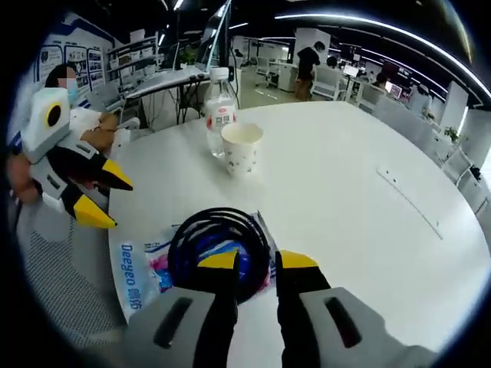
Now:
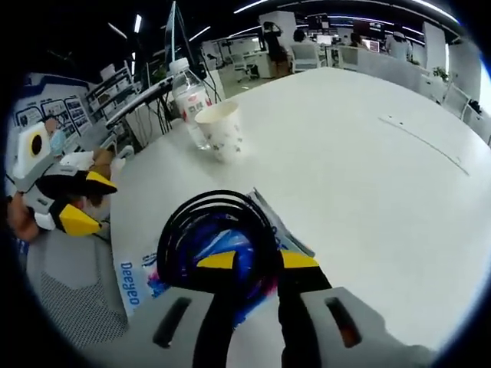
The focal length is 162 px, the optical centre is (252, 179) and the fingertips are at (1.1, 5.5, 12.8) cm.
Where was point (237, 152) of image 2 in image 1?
[248, 172]
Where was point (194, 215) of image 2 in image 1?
[203, 224]
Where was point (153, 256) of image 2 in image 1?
[155, 245]
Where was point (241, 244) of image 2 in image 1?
[240, 254]
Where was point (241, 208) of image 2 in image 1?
[245, 225]
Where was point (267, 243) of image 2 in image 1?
[262, 259]
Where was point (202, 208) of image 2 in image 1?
[213, 219]
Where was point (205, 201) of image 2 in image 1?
[214, 213]
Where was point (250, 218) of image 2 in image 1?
[253, 237]
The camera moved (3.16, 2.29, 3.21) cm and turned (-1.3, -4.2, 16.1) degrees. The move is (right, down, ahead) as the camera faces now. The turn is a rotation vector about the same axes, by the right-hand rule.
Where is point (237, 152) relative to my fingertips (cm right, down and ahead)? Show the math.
In image 1: (248, 172)
Lens distortion: small
With the camera's turn undone = (248, 172) rotated by (1.3, 4.2, -16.1) degrees = (257, 168)
Parallax in x = 257 − 237 = 20 px
Pixels from centre = 257 − 252 = 5 px
Depth = (focal length × move right − pixels from centre × move ahead) ÷ parallax = (162 × 3.16 − 5 × 3.21) ÷ 20 = (511.92 − 16.05) ÷ 20 = 495.87 ÷ 20 = 24.8 cm
Right of the camera = (x − centre x) × depth ÷ focal length = (237 − 252) × 24.8 ÷ 162 = -2.3 cm
Down from the camera = (y − centre y) × depth ÷ focal length = (152 − 179) × 24.8 ÷ 162 = -4.1 cm
Offset = (right, down, depth) − fingertips = (-2.3, -4.1, 24.8) − (1.1, 5.5, 12.8) = (-3.4, -9.6, 12.0) cm
Between the fingers? no
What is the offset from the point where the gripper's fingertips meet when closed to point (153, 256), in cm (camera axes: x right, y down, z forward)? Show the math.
In image 1: (155, 245)
Lens distortion: too large to triangulate
Depth by eye ≈ 15.0 cm
Right of the camera ≈ -11.9 cm
Down from the camera ≈ 9.2 cm
Offset = (right, down, depth) − fingertips = (-11.9, 9.2, 15.0) − (1.1, 5.5, 12.8) = (-13.0, 3.7, 2.2) cm
Between the fingers? no
